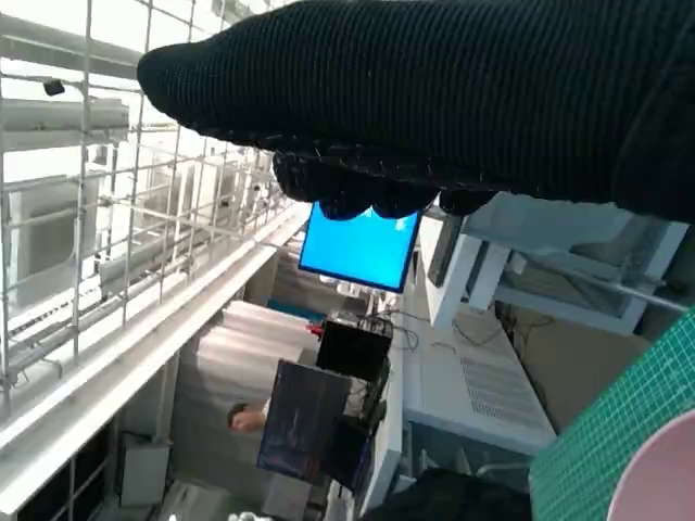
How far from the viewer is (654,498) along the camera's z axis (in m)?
0.233

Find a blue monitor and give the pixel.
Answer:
(358,244)

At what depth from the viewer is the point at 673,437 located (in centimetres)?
21.8

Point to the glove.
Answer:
[434, 98]
